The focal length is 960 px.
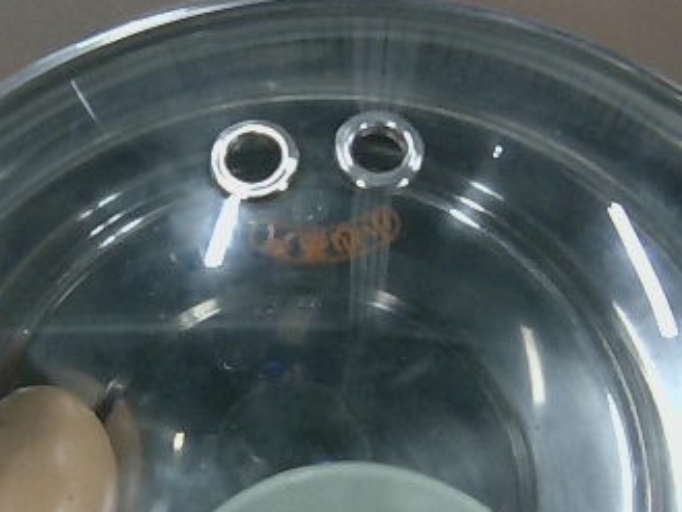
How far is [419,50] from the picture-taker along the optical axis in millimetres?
205

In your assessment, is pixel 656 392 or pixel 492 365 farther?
pixel 492 365

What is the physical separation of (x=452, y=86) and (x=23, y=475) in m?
0.14

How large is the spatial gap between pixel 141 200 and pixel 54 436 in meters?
0.07

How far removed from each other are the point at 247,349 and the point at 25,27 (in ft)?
0.44

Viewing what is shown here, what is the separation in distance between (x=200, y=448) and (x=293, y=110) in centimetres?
10.5

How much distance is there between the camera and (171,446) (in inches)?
10.61

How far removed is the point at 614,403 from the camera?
0.860 feet

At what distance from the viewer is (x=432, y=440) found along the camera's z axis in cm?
28.2

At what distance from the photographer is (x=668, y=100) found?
198 millimetres

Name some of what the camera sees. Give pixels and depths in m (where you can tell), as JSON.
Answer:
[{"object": "lid", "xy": [649, 347]}, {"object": "egg", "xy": [36, 498], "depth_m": 0.236}]

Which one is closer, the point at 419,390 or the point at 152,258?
the point at 152,258

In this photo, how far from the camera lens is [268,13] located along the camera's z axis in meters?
0.20

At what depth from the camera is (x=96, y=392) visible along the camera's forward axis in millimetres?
260

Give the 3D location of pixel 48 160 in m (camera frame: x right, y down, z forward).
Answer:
(-0.063, -0.020, 0.205)

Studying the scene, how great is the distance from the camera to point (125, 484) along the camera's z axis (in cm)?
26.2

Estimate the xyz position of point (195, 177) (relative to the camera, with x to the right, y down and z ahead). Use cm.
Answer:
(-3.5, -1.9, 23.6)

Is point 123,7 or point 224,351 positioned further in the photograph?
point 123,7
